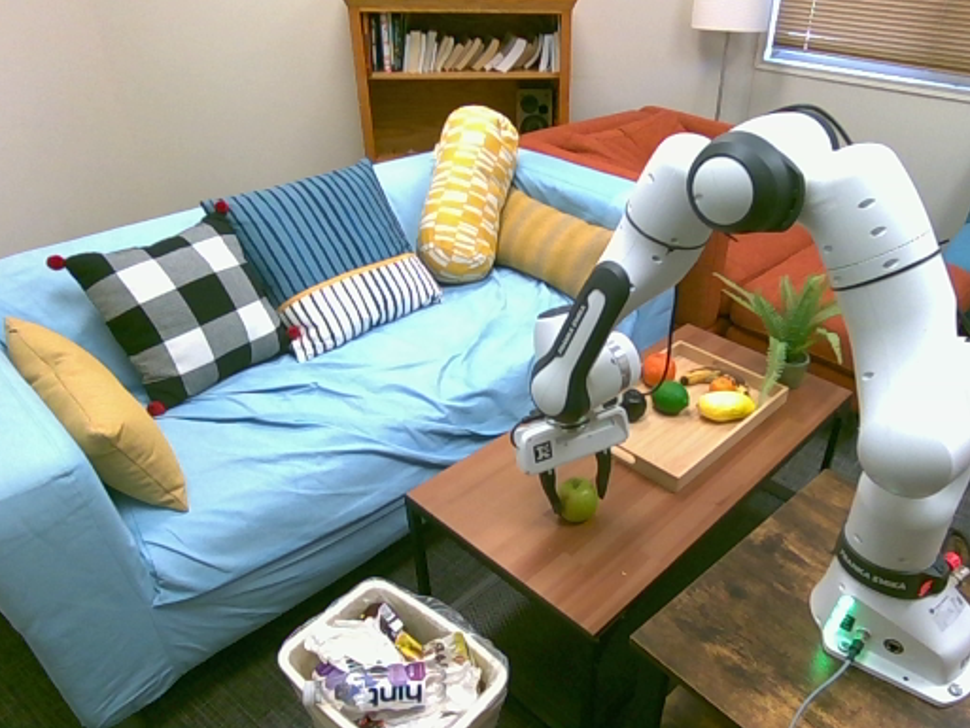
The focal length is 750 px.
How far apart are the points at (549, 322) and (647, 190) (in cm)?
28.8
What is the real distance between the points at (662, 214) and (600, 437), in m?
0.453
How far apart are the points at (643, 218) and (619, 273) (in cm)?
7.2
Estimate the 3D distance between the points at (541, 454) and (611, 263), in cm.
37.7
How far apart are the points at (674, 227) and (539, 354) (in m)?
0.331
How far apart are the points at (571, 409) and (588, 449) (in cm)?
22.0
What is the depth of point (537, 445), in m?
1.197
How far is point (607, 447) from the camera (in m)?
1.259
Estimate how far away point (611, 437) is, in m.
1.255
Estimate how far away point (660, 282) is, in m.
0.945
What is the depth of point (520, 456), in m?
1.195
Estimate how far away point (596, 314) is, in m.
0.961
